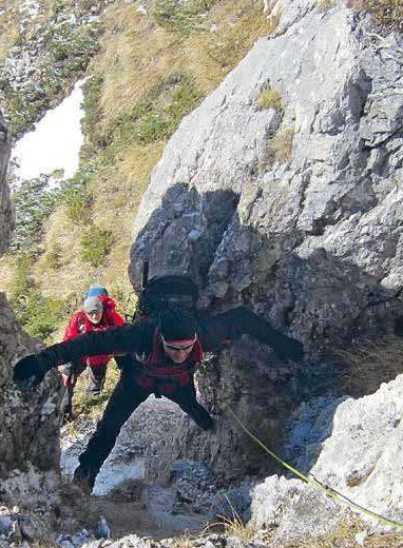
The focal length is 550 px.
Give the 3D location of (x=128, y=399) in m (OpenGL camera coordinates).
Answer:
(-0.97, -1.66, -7.09)

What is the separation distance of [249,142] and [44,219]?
8.57 meters

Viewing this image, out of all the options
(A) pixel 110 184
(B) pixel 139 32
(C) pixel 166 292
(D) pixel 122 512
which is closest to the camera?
(D) pixel 122 512

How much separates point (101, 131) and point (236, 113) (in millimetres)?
8869

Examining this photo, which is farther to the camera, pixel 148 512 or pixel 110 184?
pixel 110 184

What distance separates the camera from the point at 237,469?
23.0 feet

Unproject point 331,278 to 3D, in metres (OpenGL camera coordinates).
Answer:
(1.58, -0.08, -6.86)

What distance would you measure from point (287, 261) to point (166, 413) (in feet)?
11.8

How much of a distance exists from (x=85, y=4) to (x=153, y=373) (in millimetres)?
17525

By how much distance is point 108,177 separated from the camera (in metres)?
14.8

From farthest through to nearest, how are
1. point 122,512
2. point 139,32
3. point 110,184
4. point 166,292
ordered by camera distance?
point 139,32
point 110,184
point 166,292
point 122,512

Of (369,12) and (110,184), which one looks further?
(110,184)

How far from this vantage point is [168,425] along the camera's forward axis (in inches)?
346

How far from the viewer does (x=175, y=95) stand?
1531 cm

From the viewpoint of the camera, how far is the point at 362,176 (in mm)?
6504

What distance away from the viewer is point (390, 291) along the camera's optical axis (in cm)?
663

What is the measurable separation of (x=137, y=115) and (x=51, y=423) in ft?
36.5

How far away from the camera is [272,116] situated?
7425 millimetres

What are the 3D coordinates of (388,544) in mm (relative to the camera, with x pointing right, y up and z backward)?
(1371, -1974, -3855)

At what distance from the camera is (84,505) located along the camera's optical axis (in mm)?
5824

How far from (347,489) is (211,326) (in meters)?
2.62

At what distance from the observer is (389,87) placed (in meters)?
6.35
